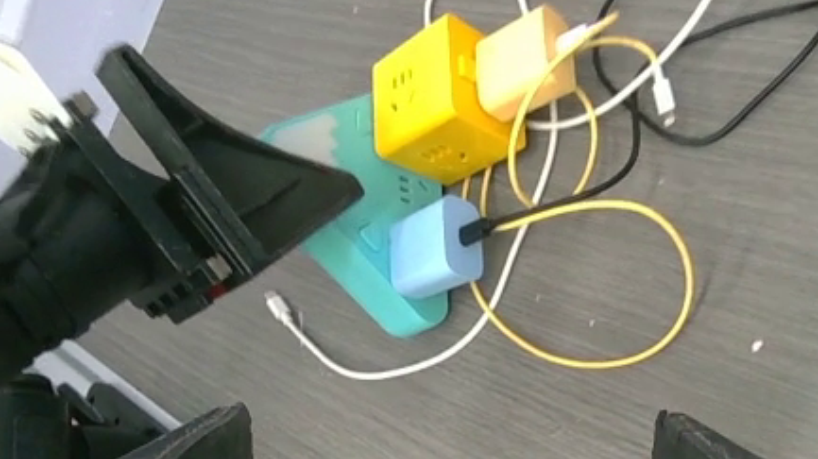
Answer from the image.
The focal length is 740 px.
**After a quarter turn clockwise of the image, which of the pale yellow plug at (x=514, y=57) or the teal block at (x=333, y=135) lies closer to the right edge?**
The pale yellow plug

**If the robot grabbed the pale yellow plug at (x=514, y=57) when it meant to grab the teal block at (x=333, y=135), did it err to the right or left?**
Right

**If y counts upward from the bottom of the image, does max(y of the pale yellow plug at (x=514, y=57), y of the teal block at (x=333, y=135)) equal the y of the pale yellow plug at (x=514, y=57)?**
Yes

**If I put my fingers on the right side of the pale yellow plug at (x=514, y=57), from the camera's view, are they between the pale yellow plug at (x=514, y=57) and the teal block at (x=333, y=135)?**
No

